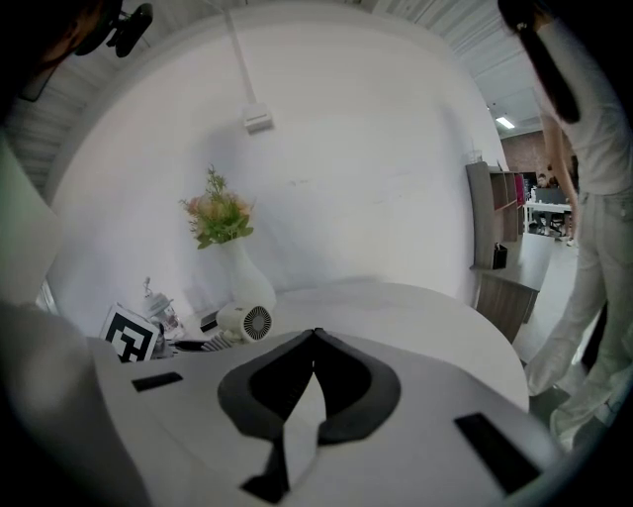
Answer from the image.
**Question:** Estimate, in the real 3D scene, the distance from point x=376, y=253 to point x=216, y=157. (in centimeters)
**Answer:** 65.5cm.

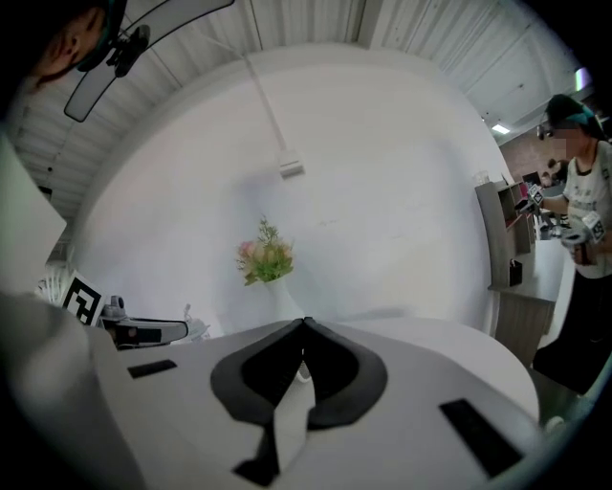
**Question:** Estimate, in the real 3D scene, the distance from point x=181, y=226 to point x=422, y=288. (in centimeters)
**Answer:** 105.6cm.

